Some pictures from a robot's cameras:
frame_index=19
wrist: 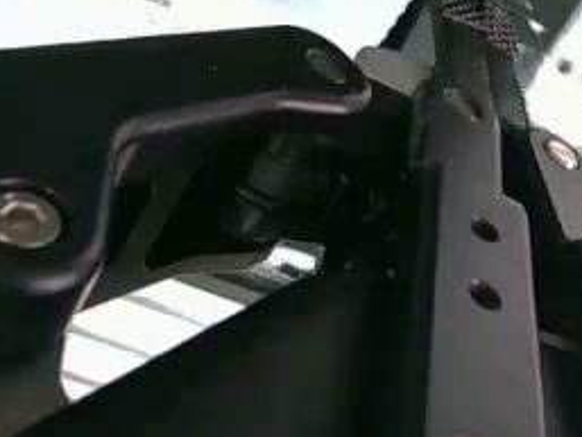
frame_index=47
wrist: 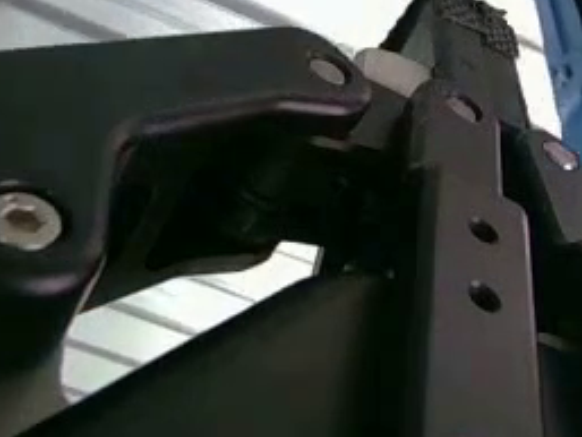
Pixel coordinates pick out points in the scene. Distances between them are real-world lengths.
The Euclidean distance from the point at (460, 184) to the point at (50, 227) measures 4.4cm.
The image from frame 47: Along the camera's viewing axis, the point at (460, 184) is 9.7cm out.
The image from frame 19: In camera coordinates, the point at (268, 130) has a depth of 10.3cm.
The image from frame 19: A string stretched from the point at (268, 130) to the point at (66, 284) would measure 3.7cm.
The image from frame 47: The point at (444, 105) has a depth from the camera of 12.0cm.
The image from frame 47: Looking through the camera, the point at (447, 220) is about 9.0cm away.
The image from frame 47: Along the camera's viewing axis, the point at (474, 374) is 7.4cm out.
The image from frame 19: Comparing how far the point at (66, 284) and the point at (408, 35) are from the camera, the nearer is the point at (66, 284).
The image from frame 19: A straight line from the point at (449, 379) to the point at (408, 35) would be 9.2cm long.
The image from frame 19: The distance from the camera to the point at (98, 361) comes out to 55.3cm.
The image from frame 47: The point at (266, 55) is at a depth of 10.7cm.
